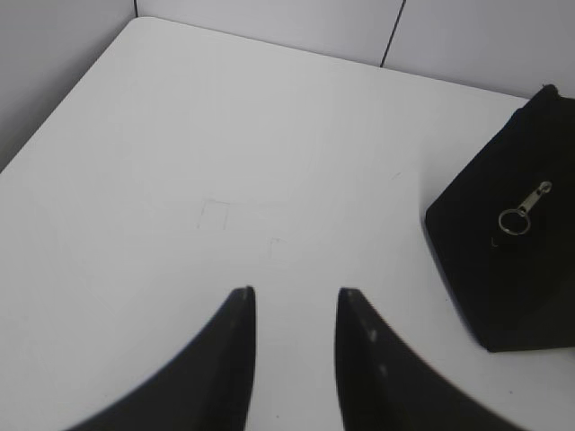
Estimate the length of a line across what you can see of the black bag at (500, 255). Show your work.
Actual size ≈ 19.1 cm
Edge pixels: (500, 131), (500, 350)
Apparent size = 350 - 131 = 219 px
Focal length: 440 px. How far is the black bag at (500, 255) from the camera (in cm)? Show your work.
Depth = focal length · actual size / apparent size = 440 · 19.1 / 219 = 38.4 cm
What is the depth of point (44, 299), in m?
0.376
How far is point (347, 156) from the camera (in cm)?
55.8
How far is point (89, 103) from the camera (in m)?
0.561
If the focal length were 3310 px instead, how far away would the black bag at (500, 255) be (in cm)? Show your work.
Depth = focal length · actual size / apparent size = 3310 · 19.1 / 219 = 288.7 cm
